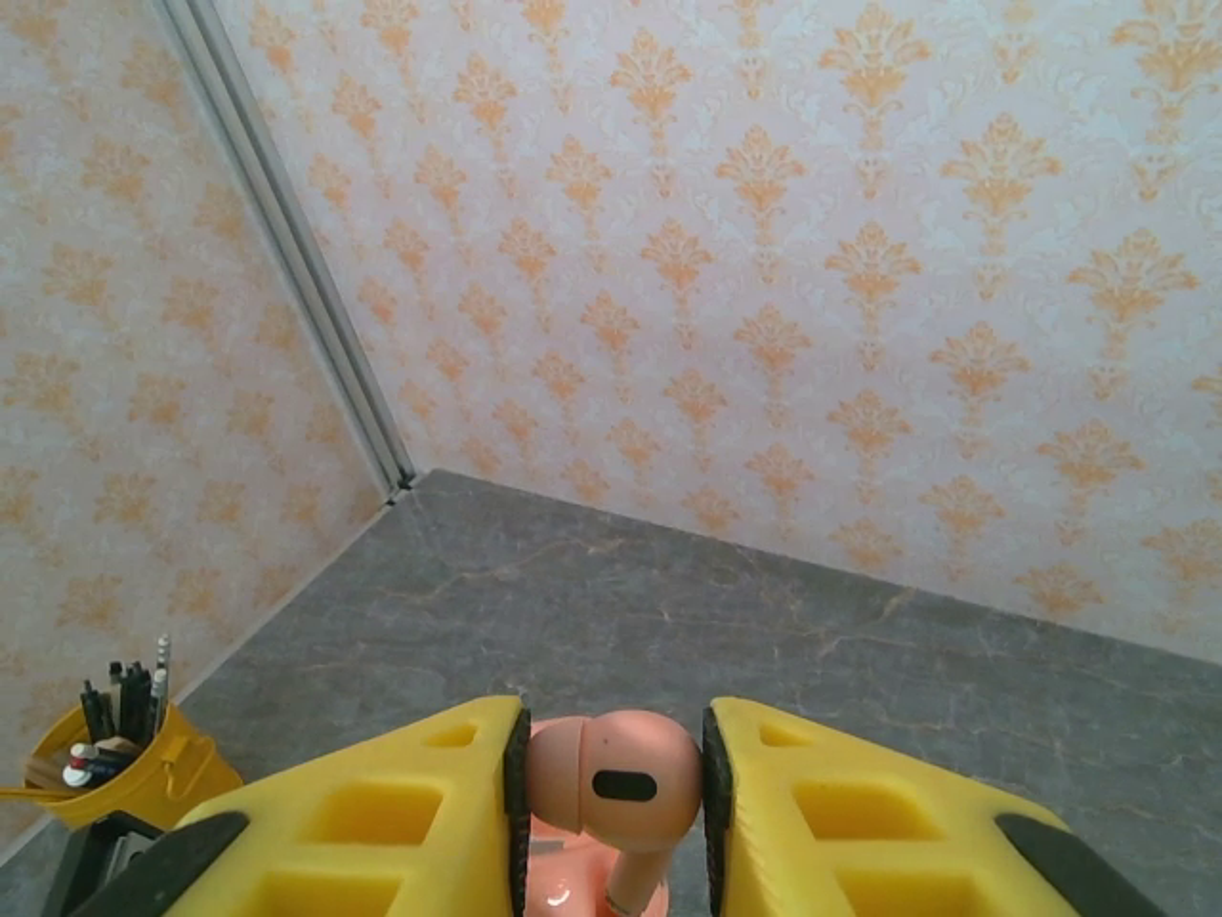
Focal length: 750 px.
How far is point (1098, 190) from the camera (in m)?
0.40
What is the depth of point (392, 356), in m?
0.82
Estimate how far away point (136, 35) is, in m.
0.62
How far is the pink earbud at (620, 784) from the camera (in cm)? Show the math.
True span: about 2.0 cm
Endpoints: (568, 718), (673, 852)
Span in the image = sqrt((673 - 568)^2 + (852 - 718)^2) = 170 px
Depth = focal length * true span / span in the image = 750 * 2.0 / 170 = 8.8 cm
